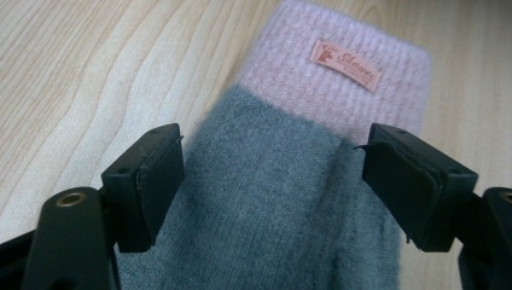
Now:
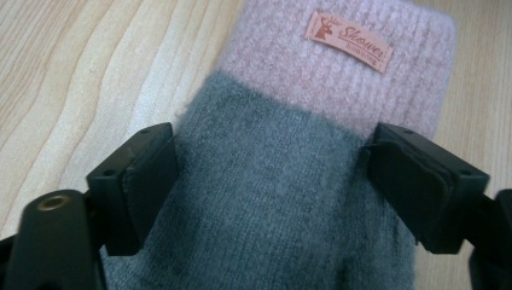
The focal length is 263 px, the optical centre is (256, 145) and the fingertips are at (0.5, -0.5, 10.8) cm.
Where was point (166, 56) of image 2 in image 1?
[186, 72]
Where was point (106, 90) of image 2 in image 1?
[134, 99]
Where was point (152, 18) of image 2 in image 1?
[174, 39]
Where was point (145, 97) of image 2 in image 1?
[168, 107]
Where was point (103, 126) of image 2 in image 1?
[130, 131]
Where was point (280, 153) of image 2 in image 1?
[286, 156]
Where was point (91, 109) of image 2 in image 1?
[119, 115]
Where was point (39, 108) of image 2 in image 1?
[73, 113]
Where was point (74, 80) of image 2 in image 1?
[105, 90]
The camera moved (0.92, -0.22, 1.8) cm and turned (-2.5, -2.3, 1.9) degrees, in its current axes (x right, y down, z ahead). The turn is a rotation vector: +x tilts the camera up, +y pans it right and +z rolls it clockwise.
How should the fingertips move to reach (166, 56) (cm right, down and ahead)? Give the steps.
Match in image 1: (186, 72)
Lens distortion: small
Without the rotation = (186, 72) rotated by (2.5, 2.3, -1.9) degrees = (194, 62)
Shift in x = 194 - 166 = 28 px
Pixels from centre = 194 - 256 = -62 px
Depth = (focal length · move right - pixels from centre · move ahead) / shift = (263 · 0.92 - (-62) · 1.8) / 28 = (241.96 - (-111.6)) / 28 = 353.56 / 28 = 12.6 cm
Right of the camera = (x - centre x) · depth / focal length = (166 - 256) · 12.6 / 263 = -4.3 cm
Down from the camera = (y - centre y) · depth / focal length = (56 - 145) · 12.6 / 263 = -4.3 cm
From the fingertips = (right, down, depth) - fingertips = (-4.3, -4.3, 12.6) - (0.5, -0.5, 10.8) = (-4.8, -3.8, 1.8) cm
Between the fingers? no
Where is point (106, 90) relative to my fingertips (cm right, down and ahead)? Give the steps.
Match in image 1: (134, 99)
Lens distortion: small
Without the rotation = (134, 99) rotated by (2.5, 2.3, -1.9) degrees = (144, 92)
Shift in x = 144 - 106 = 38 px
Pixels from centre = 144 - 256 = -112 px
Depth = (focal length · move right - pixels from centre · move ahead) / shift = (263 · 0.92 - (-112) · 1.8) / 38 = (241.96 - (-201.6)) / 38 = 443.56 / 38 = 11.7 cm
Right of the camera = (x - centre x) · depth / focal length = (106 - 256) · 11.7 / 263 = -6.7 cm
Down from the camera = (y - centre y) · depth / focal length = (90 - 145) · 11.7 / 263 = -2.4 cm
From the fingertips = (right, down, depth) - fingertips = (-6.7, -2.4, 11.7) - (0.5, -0.5, 10.8) = (-7.2, -1.9, 0.9) cm
Between the fingers? no
